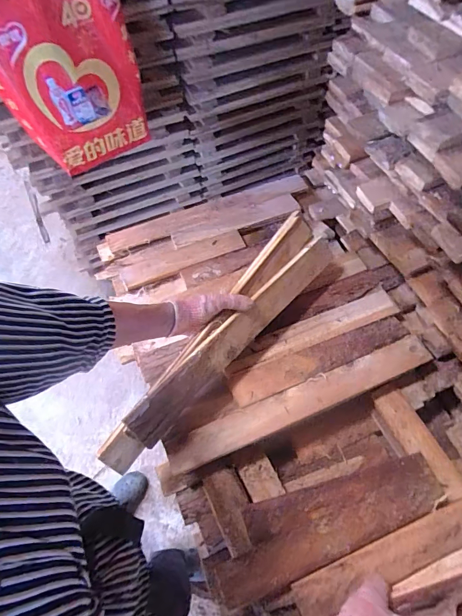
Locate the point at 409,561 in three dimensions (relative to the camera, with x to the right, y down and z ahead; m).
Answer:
(0.240, 0.341, 0.494)

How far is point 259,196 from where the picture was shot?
88.3cm

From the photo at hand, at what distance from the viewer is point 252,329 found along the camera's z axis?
63.1cm

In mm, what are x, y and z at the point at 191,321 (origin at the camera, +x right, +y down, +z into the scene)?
(-66, 22, 621)

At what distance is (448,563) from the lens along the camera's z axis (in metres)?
0.47

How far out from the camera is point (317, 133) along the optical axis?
1468 millimetres

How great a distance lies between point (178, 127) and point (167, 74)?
0.508 feet

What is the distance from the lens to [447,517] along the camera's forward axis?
1.711 feet

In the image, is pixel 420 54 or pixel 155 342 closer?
pixel 420 54

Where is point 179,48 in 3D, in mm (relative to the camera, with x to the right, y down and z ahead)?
(-143, -716, 1015)

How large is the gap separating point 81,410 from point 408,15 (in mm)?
1448

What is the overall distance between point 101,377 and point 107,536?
3.651 ft

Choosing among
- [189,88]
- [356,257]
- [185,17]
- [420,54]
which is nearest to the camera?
[420,54]

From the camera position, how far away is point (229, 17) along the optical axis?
3.255 ft

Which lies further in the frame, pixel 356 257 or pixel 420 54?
pixel 356 257

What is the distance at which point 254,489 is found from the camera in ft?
1.99

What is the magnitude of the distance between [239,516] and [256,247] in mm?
518

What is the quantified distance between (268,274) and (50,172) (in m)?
0.84

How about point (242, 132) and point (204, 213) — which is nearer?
point (204, 213)

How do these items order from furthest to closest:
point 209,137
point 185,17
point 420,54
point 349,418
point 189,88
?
point 209,137 > point 189,88 > point 185,17 > point 349,418 > point 420,54

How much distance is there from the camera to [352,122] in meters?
0.69

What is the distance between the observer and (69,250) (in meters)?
1.95

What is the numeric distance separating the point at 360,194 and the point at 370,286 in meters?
0.18
